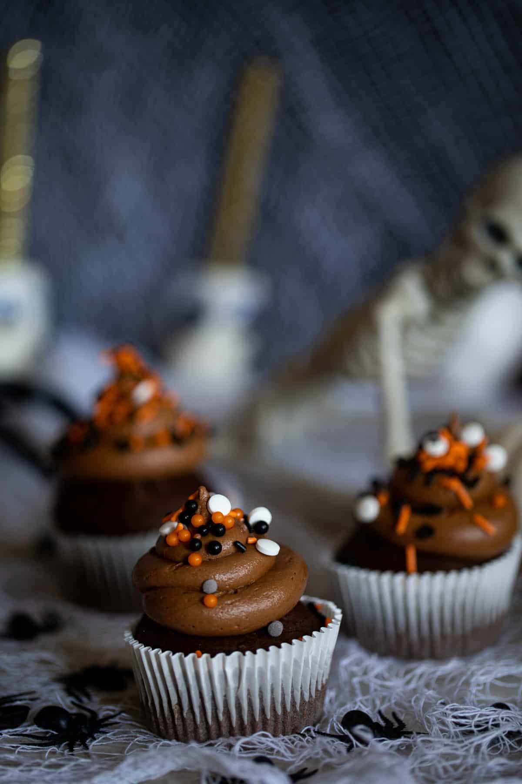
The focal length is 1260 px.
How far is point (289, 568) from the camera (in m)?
0.38
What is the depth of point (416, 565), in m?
0.42
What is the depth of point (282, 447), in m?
0.66
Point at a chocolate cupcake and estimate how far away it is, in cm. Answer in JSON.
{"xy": [122, 480], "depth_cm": 49.4}
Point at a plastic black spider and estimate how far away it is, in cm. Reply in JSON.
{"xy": [69, 726], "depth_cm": 37.9}
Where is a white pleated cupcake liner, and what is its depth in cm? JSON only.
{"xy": [236, 686], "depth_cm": 36.9}
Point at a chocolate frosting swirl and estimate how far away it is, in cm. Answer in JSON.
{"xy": [234, 579], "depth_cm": 37.2}
